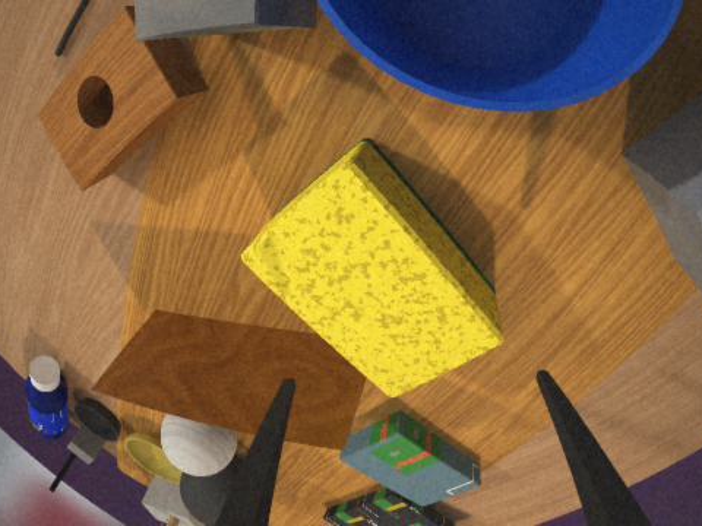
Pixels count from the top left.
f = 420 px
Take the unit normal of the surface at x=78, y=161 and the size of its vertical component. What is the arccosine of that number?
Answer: About 0°.
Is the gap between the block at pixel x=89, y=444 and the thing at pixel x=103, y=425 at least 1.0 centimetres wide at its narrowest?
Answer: Yes.
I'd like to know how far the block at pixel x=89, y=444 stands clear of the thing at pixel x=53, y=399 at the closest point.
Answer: About 1.0 centimetres.
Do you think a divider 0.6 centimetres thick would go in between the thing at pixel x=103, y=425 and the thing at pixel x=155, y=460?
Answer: Yes.
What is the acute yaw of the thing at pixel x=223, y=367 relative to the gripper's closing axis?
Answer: About 4°.
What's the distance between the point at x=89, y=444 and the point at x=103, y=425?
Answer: About 3.7 centimetres.
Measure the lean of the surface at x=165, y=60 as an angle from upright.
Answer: About 1°.
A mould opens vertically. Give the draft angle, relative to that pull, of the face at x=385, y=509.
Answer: About 81°.
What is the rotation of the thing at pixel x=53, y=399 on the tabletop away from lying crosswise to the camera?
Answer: About 58°.
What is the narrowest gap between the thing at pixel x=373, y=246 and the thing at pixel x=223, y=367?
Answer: About 1.0 centimetres.
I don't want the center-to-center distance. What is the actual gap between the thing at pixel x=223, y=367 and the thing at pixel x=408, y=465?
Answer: About 3.6 centimetres.
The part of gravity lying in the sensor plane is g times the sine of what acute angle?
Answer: About 32°.
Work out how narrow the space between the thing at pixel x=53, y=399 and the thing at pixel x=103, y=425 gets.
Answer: About 0.8 centimetres.
